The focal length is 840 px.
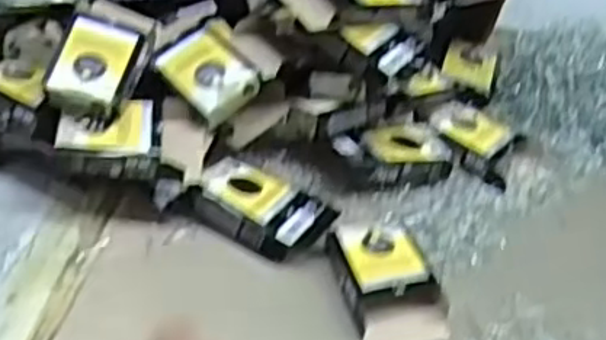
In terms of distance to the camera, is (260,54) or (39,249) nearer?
(39,249)

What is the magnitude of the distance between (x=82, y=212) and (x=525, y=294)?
31.6 cm

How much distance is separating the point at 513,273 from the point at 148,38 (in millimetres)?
311

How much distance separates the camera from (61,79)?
0.57 metres

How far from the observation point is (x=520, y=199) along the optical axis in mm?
660

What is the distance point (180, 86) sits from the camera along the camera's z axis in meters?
0.61

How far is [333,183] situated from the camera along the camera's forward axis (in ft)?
2.15

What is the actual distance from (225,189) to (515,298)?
21.4cm

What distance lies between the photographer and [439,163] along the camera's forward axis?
2.128ft

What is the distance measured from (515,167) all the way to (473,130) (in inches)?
1.82

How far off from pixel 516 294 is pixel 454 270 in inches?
1.76

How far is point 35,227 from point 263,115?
0.628 ft

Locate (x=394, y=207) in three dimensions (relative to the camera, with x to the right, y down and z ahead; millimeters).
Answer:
(69, 28, 637)

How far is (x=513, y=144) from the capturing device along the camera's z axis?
691 millimetres

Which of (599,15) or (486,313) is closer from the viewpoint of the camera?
(486,313)

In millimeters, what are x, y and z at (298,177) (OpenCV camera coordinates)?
(-4, 6, 656)

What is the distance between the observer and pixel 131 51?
59.0cm

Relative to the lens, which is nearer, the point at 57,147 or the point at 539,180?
the point at 57,147

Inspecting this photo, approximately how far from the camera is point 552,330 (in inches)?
21.75

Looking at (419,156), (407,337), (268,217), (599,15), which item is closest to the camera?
(407,337)

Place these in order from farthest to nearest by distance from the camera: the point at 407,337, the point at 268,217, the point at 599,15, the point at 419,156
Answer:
the point at 599,15 → the point at 419,156 → the point at 268,217 → the point at 407,337

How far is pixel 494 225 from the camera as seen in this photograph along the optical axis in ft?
2.06

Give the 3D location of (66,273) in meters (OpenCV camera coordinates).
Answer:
(-0.157, 0.069, 0.546)
